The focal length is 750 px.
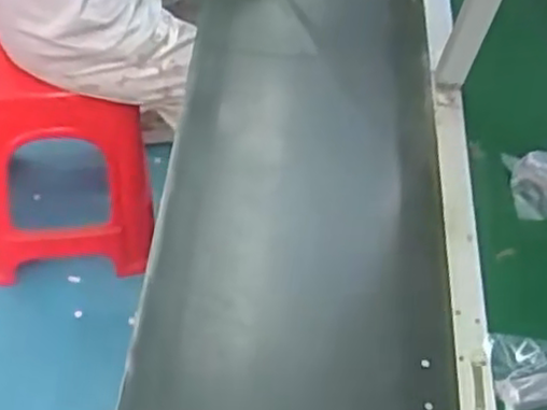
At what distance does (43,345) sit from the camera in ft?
5.021

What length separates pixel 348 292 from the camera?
759 mm

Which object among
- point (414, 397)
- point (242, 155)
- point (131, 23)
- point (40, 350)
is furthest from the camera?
point (40, 350)

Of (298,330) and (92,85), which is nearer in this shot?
(298,330)

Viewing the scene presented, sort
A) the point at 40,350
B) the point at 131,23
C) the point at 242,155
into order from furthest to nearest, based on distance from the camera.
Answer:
the point at 40,350
the point at 131,23
the point at 242,155

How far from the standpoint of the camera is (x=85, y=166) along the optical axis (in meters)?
1.682

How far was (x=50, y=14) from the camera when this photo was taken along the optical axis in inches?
43.63

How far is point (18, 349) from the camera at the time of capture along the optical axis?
1.547 meters

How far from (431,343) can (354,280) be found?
0.320 feet

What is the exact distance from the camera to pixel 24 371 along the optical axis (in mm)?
1547

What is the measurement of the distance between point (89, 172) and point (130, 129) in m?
0.473

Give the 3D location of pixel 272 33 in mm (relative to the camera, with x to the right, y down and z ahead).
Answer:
(-3, -221, 1008)

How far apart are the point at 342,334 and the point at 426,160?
25.2 centimetres

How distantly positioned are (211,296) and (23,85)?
2.164 ft

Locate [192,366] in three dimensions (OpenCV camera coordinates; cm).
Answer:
(-7.7, 15.4, 70.3)

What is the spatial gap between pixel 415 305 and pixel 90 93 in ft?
2.310

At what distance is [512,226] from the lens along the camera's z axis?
0.860 metres

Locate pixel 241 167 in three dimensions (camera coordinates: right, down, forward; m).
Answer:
(-0.036, -0.041, 0.840)

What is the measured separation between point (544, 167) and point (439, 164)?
0.351ft

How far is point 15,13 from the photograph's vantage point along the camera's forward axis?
43.95 inches

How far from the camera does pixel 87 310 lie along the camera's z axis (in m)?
1.490

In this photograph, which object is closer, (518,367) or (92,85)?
(518,367)

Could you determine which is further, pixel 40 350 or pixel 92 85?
pixel 40 350
